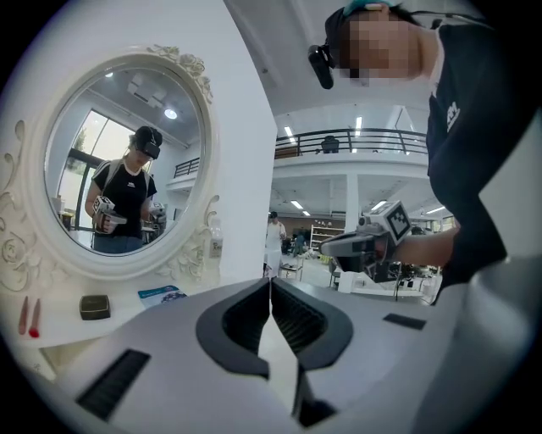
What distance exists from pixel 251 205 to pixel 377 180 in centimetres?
312.9

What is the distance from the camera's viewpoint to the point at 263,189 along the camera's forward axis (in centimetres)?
91.1

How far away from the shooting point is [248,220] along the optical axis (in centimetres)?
74.2

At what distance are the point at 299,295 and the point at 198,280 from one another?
44.4 centimetres

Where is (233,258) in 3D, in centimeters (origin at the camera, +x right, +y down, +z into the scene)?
(-19.1, 22.1, 62.1)

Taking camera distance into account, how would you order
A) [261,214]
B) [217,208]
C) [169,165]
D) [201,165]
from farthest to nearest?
1. [261,214]
2. [217,208]
3. [201,165]
4. [169,165]

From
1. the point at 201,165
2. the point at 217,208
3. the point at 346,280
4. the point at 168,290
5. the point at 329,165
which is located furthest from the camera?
the point at 329,165

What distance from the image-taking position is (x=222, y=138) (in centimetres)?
48.3

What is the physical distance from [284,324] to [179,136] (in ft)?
1.744

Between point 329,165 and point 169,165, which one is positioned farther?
point 329,165

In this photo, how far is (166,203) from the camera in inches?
12.82

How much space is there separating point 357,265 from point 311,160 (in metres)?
2.883

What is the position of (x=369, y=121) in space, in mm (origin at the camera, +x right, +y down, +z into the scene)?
(3542, -3377, 3289)

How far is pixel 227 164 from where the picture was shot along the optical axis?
0.537 meters

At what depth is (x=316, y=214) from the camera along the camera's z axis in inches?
207.97

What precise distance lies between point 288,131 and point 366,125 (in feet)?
9.828

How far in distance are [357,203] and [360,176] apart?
2.299 ft

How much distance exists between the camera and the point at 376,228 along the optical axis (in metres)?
0.207

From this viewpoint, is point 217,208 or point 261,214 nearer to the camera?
point 217,208

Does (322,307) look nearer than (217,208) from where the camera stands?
Yes

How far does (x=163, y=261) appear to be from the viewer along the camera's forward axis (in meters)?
0.284

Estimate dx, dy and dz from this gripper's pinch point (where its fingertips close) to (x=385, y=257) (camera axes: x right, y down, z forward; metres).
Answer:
(0.209, 0.025, 0.078)

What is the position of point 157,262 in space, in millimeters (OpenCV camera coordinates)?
(-305, 125, 265)

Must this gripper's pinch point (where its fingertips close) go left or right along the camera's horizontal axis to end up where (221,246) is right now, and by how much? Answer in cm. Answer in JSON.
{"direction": "left", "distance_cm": 17.0}

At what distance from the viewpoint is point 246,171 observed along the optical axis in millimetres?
681

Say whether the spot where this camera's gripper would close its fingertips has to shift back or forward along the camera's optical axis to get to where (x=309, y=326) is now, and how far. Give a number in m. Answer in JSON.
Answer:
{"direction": "back", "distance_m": 0.054}

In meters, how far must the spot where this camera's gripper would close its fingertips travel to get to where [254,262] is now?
0.777
